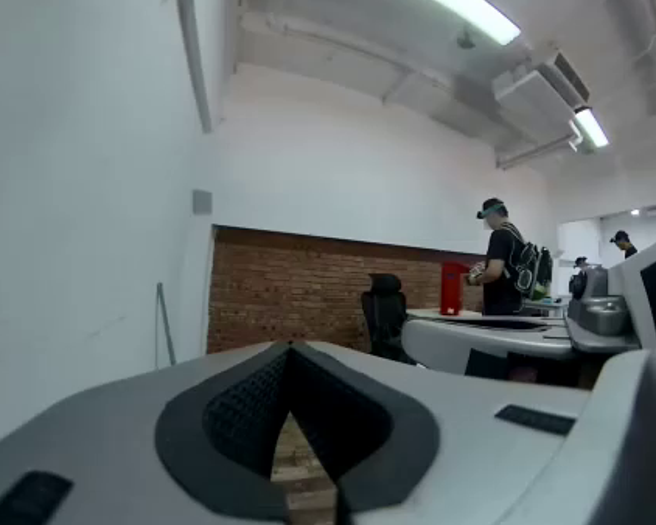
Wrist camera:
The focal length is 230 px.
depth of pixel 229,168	1.7 m
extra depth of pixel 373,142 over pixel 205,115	1.0 m
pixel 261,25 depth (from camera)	1.3 m
